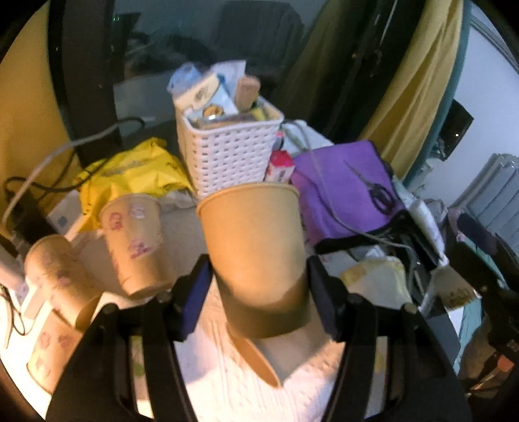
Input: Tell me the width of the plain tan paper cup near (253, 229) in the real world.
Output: 5.2 cm, roughly.
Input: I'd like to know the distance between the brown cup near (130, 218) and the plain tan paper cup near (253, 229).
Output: Just about 11.9 cm.
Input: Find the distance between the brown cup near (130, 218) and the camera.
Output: Approximately 15.0 cm.
